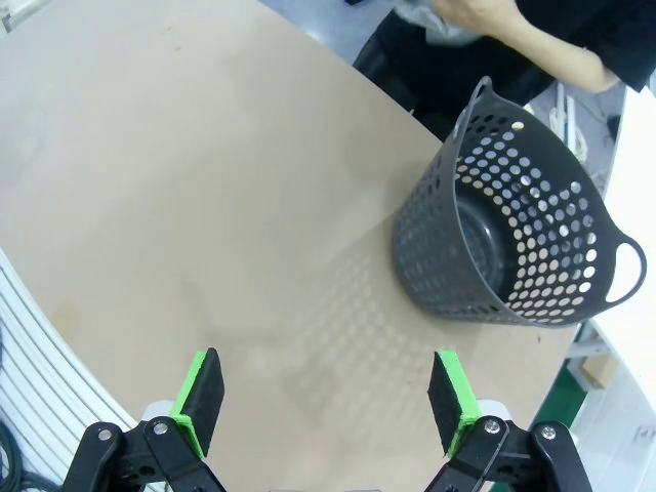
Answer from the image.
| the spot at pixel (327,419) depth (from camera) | 17 inches |
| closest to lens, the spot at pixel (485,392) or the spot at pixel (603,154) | The spot at pixel (485,392) |
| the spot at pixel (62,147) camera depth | 17 inches |
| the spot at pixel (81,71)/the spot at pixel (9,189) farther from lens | The spot at pixel (81,71) |
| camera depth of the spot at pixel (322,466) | 16 inches |
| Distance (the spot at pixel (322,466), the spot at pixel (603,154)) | 104 inches |
